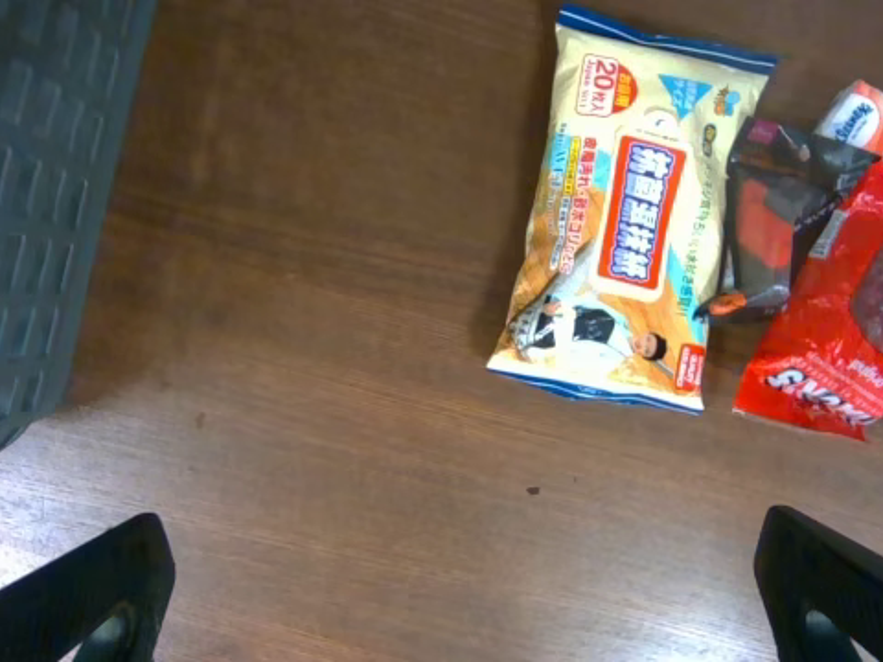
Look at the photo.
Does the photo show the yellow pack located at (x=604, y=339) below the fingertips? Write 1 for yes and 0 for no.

0.

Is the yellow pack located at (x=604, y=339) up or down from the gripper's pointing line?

Down.

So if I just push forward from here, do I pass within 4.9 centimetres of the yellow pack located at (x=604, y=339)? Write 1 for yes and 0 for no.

0

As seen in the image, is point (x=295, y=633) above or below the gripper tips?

Below.

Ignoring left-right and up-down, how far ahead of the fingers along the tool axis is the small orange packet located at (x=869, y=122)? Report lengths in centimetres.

Around 30.6 centimetres.

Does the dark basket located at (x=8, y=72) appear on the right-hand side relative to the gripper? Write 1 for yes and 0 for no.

0

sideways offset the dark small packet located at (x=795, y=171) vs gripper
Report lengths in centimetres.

19.7 centimetres to the right.

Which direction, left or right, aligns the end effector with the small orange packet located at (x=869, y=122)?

Right.

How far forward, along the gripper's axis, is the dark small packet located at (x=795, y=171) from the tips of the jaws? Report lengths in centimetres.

Around 29.4 centimetres.

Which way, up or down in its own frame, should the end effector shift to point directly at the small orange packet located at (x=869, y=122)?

Up.

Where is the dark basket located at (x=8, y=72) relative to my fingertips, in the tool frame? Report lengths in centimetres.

19.5 centimetres to the left, 6.1 centimetres up and 20.2 centimetres forward.

